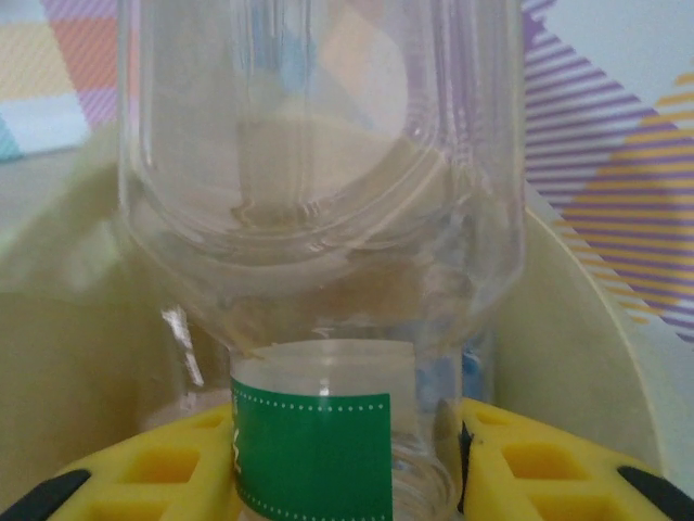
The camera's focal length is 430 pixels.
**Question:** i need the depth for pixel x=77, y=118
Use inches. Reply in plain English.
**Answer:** Measured from the camera, pixel x=77, y=118 is 22.4 in away.

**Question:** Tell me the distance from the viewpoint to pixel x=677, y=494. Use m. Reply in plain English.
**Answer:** The z-distance from the camera to pixel x=677, y=494 is 0.056 m.

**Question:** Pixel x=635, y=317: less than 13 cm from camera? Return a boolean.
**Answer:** false

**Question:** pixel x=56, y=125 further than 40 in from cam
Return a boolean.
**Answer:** false

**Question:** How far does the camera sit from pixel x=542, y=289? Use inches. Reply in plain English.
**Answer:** Along the camera's viewing axis, pixel x=542, y=289 is 8.5 in out.

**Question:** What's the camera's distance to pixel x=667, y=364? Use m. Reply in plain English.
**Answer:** Along the camera's viewing axis, pixel x=667, y=364 is 0.264 m out.

